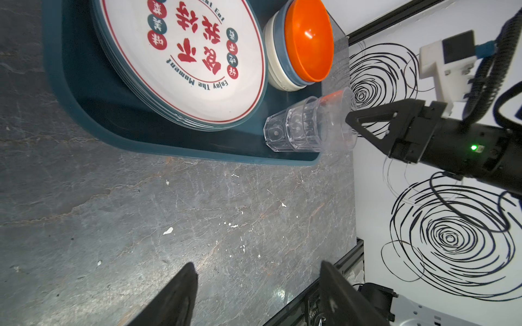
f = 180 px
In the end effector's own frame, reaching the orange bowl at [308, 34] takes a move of 87 mm right, 134 mm up and 300 mm forward.
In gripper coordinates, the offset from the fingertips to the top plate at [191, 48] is 79 mm left, 108 mm up and 194 mm forward.
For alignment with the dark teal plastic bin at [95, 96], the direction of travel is left.
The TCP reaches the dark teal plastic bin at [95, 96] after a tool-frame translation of 154 mm left, 65 mm up and 123 mm forward.
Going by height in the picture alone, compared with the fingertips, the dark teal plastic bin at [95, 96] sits higher.
